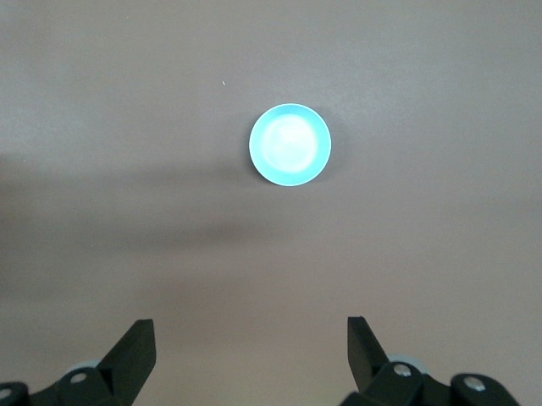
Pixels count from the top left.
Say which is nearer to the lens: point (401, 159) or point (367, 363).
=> Point (367, 363)
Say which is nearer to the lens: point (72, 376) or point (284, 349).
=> Point (72, 376)
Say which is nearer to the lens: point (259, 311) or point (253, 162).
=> Point (253, 162)
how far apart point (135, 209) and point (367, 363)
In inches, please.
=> 20.2 inches
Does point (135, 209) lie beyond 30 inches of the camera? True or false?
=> False
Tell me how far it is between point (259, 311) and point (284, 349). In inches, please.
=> 3.5 inches
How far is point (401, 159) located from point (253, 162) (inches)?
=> 9.3 inches
